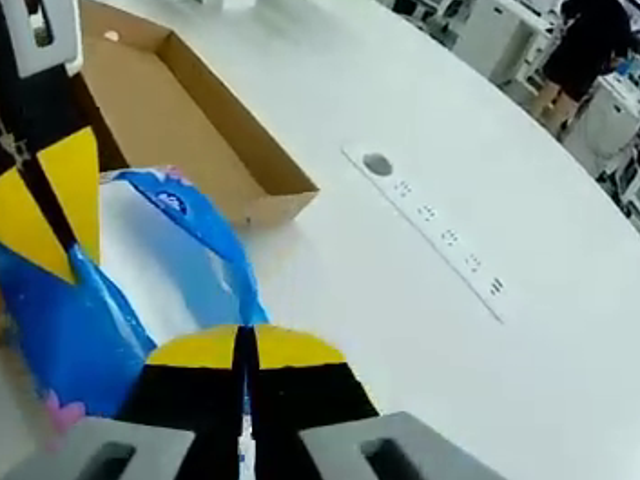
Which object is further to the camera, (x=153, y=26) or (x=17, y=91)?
(x=153, y=26)

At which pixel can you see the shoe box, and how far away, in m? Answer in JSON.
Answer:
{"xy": [164, 102], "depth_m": 0.346}

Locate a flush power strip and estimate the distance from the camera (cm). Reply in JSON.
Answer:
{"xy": [446, 238], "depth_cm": 43.4}

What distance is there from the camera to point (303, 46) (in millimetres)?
601

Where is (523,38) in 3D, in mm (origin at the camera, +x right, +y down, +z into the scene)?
(1746, -1480, 2484)

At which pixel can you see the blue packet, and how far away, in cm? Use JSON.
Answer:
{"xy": [91, 319], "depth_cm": 10.8}

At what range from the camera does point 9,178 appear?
7.8 cm

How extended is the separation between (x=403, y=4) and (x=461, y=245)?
11.297ft

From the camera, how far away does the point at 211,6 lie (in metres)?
0.596

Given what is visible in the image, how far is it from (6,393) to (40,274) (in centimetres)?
17.2

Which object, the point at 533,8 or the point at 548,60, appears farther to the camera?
the point at 533,8

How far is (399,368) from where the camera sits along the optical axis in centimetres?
31.8

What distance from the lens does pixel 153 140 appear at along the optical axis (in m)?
0.277

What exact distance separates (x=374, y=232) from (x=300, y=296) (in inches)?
4.61

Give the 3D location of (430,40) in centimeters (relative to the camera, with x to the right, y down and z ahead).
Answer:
(31.0, -49.6, 87.1)

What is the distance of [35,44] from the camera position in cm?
7.7

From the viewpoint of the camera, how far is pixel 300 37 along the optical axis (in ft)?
2.032

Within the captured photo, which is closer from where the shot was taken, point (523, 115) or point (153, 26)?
point (153, 26)

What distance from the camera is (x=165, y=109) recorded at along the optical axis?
33.6 cm

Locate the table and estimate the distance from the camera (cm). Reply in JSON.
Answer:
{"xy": [445, 364], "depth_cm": 33.5}

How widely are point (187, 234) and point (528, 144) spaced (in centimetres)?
75.6
